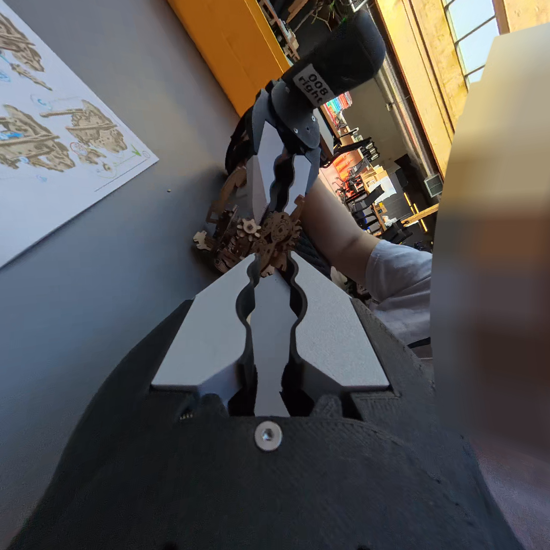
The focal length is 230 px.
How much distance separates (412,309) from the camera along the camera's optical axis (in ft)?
1.30

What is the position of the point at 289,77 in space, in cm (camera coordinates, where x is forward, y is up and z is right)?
(23.5, 20.2, 1.5)

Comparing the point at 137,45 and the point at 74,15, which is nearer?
the point at 74,15

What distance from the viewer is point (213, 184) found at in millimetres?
272

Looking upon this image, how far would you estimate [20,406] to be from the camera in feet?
0.30

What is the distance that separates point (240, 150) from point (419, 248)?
149.68 inches

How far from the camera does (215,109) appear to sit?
36.1 centimetres

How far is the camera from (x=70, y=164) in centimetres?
14.5

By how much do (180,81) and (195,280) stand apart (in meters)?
0.29

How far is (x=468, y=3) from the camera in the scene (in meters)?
4.70

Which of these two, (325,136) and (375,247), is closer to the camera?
(375,247)

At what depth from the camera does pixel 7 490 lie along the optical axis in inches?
3.27

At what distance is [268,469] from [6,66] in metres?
0.25

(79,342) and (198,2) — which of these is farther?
(198,2)

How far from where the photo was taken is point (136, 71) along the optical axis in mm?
238

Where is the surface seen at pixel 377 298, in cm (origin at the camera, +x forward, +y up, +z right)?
(48.1, -5.0, 21.3)

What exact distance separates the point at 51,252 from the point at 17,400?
0.07m
